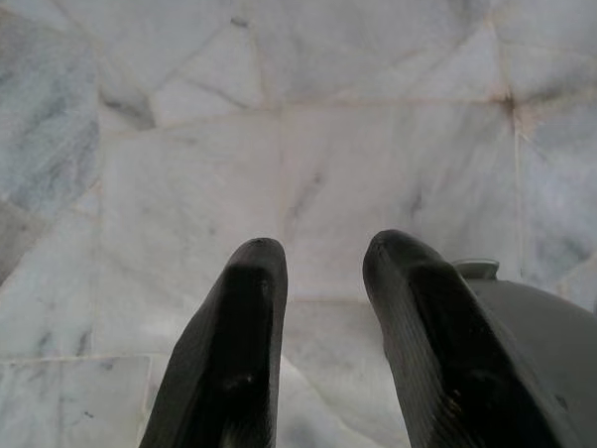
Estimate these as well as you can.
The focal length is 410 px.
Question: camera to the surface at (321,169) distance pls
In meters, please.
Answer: 0.680 m.

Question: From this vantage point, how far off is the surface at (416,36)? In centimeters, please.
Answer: 67.7 cm.

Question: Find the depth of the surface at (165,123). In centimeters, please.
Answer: 72.5 cm.

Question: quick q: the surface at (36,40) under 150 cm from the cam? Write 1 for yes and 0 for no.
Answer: 1

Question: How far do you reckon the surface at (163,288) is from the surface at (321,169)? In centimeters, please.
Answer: 34.2 cm.

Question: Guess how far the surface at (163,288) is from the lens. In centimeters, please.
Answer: 70.1 cm.

